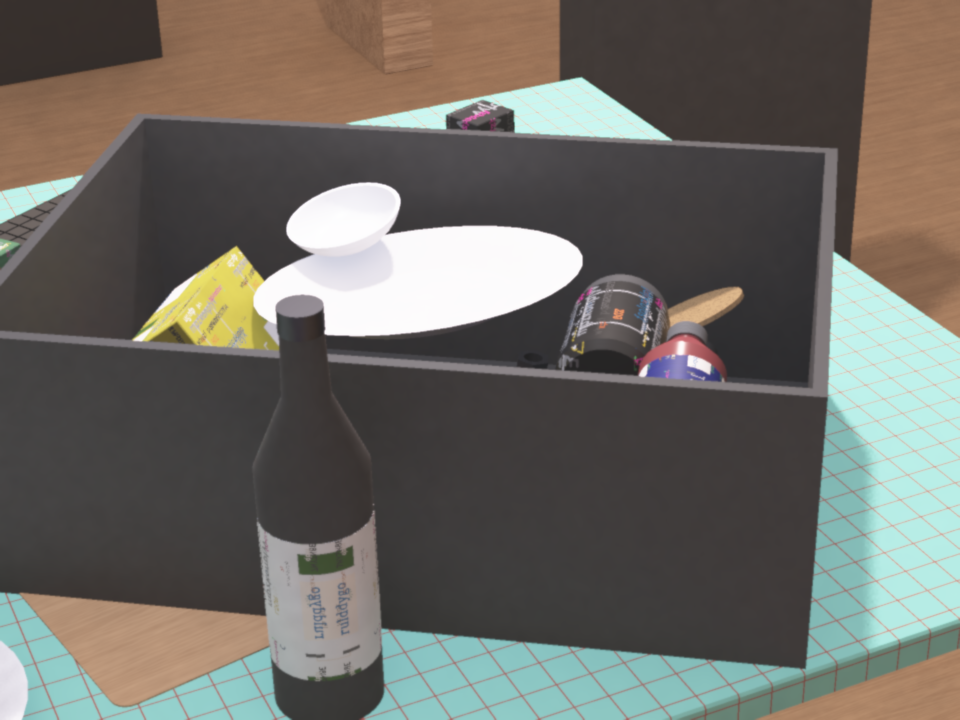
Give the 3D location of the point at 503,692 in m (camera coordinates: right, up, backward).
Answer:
(0.016, -0.228, -1.294)

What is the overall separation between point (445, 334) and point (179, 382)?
0.437 metres

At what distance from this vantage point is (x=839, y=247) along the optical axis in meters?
3.198

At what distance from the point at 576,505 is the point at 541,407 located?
79 mm

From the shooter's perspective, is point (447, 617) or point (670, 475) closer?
point (670, 475)

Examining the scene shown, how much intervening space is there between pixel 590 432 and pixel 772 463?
0.395ft

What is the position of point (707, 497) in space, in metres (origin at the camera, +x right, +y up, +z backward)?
(0.151, -0.091, -1.253)

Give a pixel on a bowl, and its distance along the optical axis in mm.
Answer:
[344,219], 1576 mm

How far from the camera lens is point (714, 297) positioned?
1.555 m

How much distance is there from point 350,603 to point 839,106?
203.6 centimetres

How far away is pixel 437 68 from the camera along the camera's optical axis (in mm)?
4780

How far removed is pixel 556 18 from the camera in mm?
5085

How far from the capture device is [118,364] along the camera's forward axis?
1.285m

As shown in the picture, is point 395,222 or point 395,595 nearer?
point 395,595

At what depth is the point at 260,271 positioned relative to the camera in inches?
66.34

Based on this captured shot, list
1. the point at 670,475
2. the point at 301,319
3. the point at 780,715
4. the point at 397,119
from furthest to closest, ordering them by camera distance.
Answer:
1. the point at 780,715
2. the point at 397,119
3. the point at 670,475
4. the point at 301,319

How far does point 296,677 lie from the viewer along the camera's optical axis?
1.251m

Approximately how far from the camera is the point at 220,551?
1.350m
